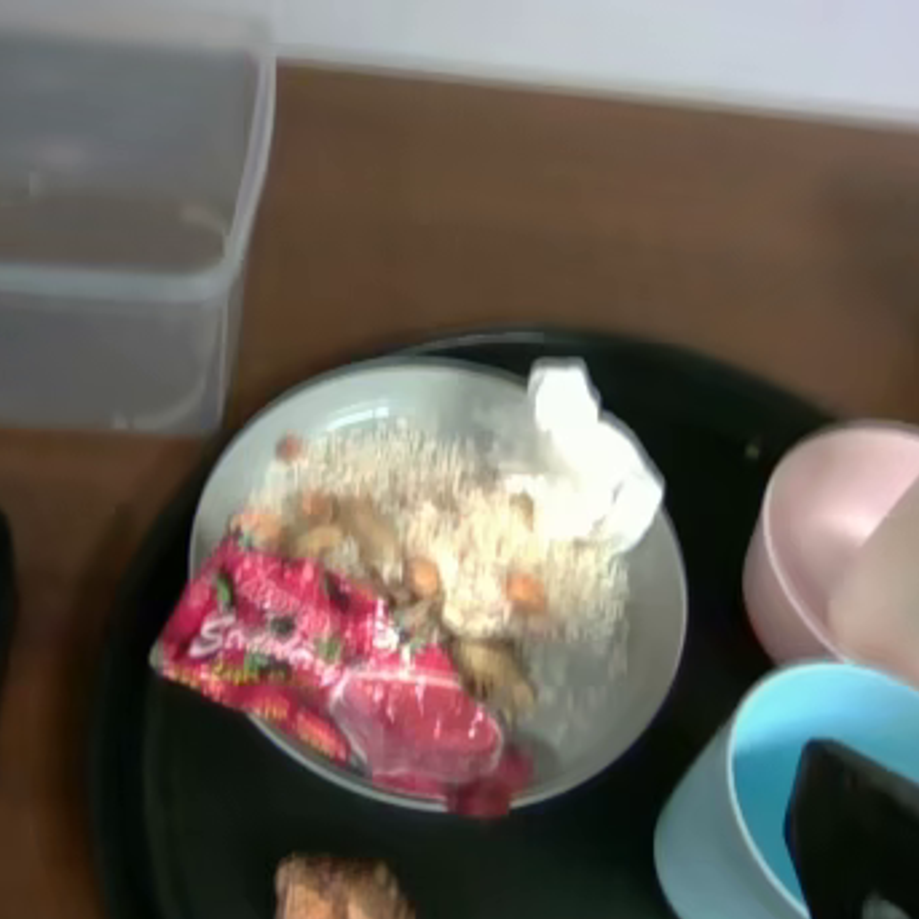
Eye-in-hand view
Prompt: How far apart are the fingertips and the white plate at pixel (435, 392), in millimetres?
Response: 296 millimetres

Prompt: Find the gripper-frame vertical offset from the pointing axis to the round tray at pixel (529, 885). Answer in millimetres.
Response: 171 millimetres down

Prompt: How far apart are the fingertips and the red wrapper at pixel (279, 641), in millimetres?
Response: 197 millimetres

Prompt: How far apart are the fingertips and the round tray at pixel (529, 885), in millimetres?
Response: 219 millimetres

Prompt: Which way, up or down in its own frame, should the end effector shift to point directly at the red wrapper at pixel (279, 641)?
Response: down

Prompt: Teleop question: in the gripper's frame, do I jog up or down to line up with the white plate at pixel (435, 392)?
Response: down

